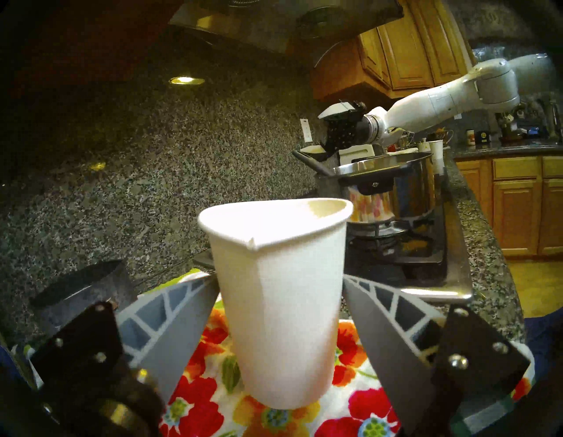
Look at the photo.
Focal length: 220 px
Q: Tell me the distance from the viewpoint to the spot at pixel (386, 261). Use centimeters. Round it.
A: Close to 27 cm.
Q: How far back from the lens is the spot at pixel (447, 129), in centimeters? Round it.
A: Estimated at 169 cm.
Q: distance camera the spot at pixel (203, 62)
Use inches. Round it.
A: The depth is 23 in.
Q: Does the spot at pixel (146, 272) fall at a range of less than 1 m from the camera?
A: yes
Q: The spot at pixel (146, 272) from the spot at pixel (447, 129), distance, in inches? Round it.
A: About 94 in apart.
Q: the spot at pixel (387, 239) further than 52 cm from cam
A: no
